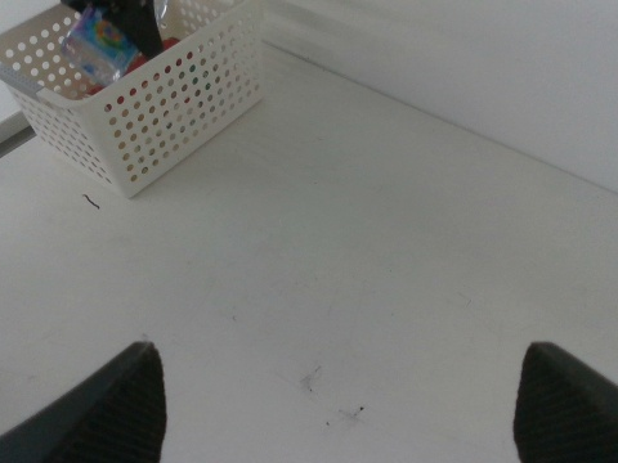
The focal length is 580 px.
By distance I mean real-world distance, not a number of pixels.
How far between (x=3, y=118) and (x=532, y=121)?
637 mm

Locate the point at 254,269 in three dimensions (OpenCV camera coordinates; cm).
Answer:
(-5.4, 3.7, 57.1)

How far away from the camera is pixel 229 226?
0.611 meters

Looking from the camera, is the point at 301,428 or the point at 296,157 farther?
the point at 296,157

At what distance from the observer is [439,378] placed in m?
0.490

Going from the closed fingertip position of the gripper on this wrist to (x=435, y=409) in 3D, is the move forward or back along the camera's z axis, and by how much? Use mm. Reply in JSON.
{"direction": "forward", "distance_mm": 353}

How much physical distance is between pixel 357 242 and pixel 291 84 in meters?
0.289

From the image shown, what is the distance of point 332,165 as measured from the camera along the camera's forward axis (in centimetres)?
67.1

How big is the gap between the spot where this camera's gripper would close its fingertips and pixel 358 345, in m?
0.401

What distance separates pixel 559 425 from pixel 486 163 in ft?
1.959

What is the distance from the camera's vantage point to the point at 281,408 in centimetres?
47.5

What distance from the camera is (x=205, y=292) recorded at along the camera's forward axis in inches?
21.82

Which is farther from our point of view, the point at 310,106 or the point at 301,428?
the point at 310,106

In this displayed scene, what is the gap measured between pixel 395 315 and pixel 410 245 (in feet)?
0.287

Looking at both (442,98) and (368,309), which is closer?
(368,309)

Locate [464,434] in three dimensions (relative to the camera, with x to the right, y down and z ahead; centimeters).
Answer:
(12.1, 15.9, 45.8)

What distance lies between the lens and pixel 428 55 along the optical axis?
0.666m

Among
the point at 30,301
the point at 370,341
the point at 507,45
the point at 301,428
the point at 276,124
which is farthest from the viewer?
the point at 276,124

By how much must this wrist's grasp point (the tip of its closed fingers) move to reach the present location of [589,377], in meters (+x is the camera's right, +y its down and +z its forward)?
(0.041, -0.008, -0.020)

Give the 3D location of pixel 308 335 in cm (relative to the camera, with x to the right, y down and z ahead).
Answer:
(-0.1, 9.3, 52.1)

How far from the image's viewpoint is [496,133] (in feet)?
2.204

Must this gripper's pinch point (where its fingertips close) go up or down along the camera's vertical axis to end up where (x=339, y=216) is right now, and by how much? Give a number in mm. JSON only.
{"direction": "up", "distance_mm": 49}

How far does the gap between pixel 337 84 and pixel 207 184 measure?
0.795 feet

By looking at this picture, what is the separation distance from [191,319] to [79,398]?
1.482ft

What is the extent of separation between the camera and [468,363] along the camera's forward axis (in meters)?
0.499

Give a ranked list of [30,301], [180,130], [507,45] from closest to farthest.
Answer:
[30,301], [507,45], [180,130]

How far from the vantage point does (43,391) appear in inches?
19.26
